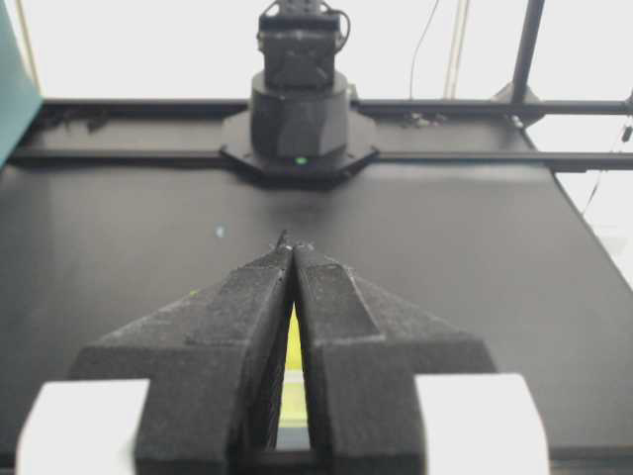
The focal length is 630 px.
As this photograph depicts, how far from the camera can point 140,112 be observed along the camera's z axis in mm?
939

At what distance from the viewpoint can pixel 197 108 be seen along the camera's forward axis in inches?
36.90

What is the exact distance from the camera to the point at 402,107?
0.943 metres
